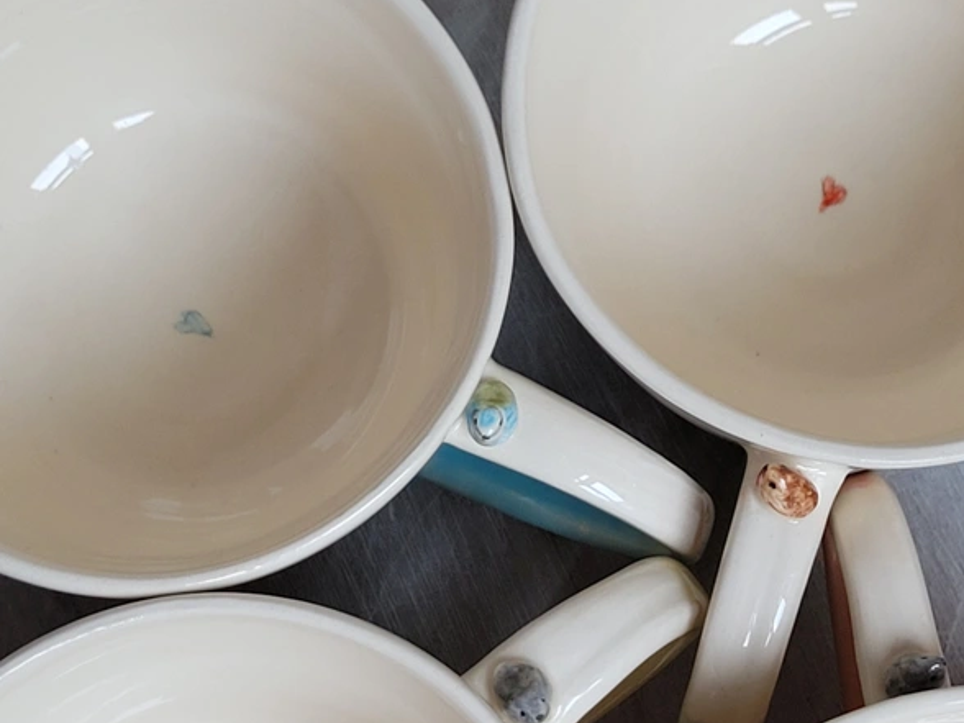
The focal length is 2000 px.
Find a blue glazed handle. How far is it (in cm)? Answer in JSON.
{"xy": [569, 471], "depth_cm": 30.3}
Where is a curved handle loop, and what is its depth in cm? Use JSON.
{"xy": [758, 599], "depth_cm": 30.4}
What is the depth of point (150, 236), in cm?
32.1
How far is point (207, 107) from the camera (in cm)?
32.1
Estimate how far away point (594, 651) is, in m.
0.301
